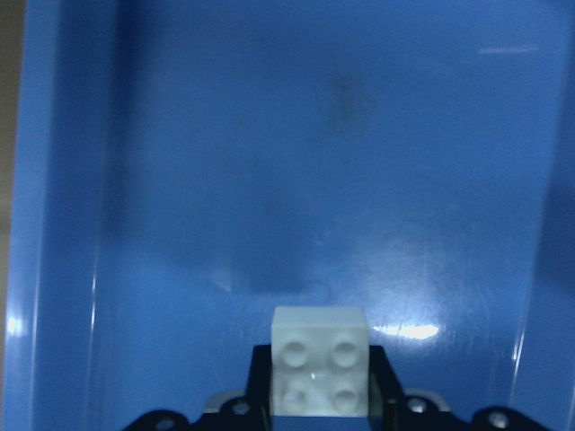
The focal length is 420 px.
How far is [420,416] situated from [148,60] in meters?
0.184

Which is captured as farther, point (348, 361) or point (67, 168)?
point (67, 168)

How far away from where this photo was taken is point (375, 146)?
20.3 cm

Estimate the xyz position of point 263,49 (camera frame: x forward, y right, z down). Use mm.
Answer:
(198, -13, -79)

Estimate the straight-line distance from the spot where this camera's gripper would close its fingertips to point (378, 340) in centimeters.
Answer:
6.1

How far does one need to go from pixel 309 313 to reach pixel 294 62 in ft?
0.392

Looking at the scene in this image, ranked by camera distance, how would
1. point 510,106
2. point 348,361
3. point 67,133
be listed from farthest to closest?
point 510,106
point 67,133
point 348,361

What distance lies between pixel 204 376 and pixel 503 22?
0.229 meters

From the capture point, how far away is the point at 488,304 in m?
0.212

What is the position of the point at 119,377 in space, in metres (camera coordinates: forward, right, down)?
(0.211, -0.087, 0.083)

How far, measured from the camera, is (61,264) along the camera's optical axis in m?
0.179

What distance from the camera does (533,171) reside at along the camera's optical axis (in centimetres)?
20.7

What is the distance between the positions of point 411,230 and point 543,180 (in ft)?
0.231

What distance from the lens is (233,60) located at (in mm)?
198

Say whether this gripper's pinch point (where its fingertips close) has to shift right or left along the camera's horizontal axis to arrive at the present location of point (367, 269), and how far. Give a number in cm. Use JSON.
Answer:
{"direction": "right", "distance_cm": 2.6}

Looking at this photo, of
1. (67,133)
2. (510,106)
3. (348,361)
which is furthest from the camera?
(510,106)

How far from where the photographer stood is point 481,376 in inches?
8.52

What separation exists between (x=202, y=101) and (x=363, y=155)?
82 mm

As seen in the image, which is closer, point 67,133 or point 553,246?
point 67,133

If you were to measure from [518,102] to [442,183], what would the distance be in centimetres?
5.4

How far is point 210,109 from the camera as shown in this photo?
0.199 meters

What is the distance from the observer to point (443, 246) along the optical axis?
8.21 inches

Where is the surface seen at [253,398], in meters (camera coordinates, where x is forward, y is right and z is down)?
(0.118, -0.011, 0.052)

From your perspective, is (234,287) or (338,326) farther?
(234,287)

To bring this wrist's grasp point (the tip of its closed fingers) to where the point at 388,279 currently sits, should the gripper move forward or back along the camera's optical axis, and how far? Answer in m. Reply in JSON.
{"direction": "forward", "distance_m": 0.048}

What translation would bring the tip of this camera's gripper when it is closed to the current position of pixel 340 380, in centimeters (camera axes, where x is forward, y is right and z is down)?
(-1.9, 0.5, -0.2)

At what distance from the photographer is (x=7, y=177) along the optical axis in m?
0.201
